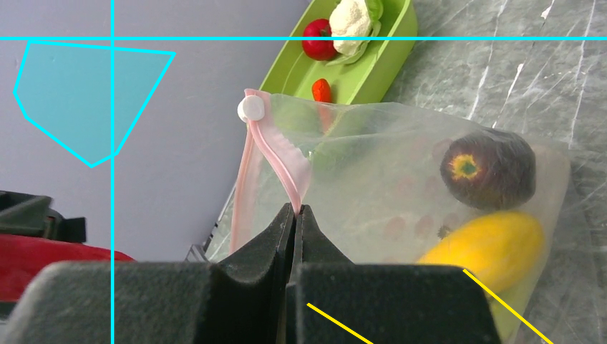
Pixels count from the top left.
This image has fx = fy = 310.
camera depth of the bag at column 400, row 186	29.3 cm
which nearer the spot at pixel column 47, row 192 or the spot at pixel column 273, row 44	The spot at pixel column 47, row 192
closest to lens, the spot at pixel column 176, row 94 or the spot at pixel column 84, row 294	The spot at pixel column 84, row 294
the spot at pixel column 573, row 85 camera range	34.3 cm
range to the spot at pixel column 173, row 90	68.5 cm
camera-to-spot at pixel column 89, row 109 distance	60.7 cm
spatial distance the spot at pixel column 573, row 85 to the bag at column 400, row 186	24.0 cm
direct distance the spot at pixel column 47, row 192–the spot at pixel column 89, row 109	18.5 cm
